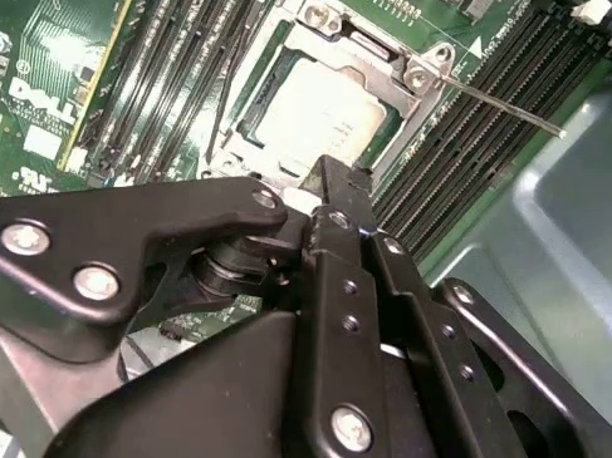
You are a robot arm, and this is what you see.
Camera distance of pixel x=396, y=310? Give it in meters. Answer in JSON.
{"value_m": 0.104}
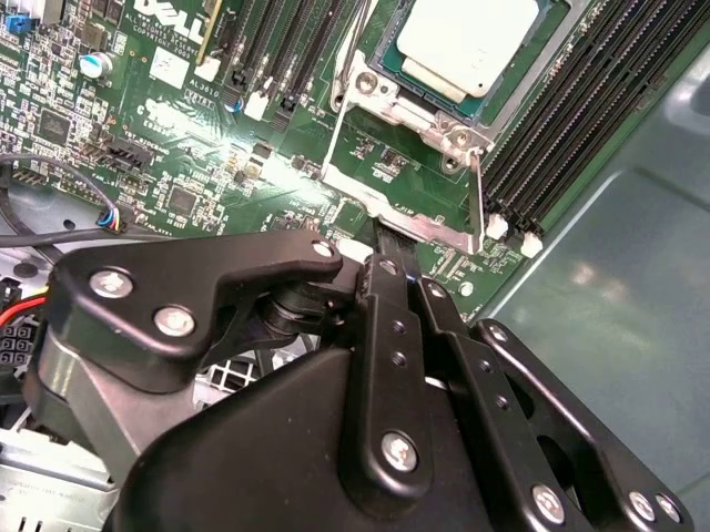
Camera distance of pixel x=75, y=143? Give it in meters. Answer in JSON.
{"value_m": 0.188}
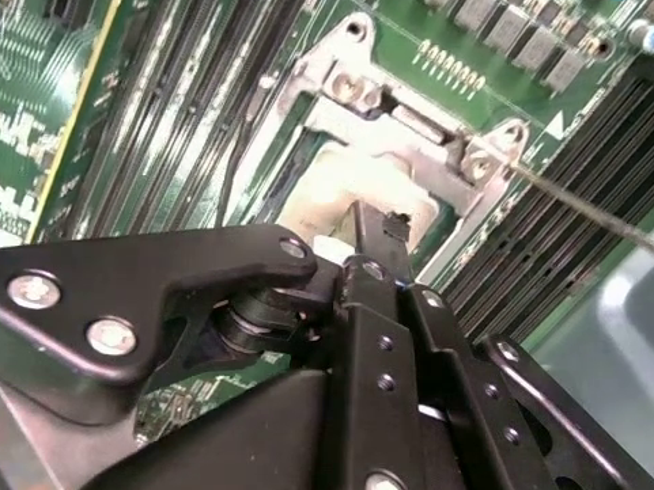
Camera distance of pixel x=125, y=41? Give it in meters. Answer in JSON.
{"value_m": 0.132}
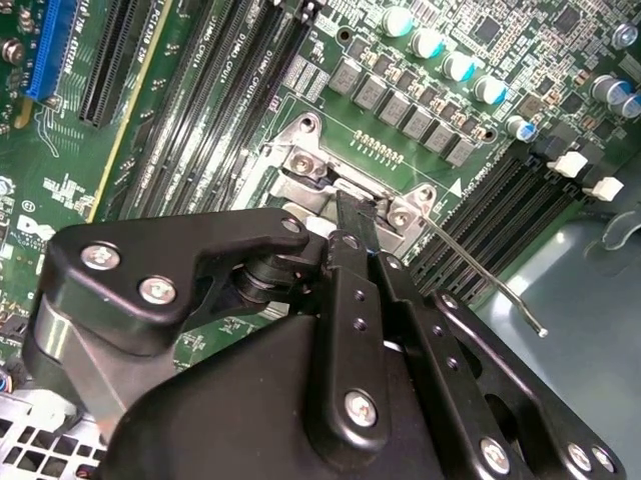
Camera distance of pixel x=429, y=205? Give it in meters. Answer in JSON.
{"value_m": 0.165}
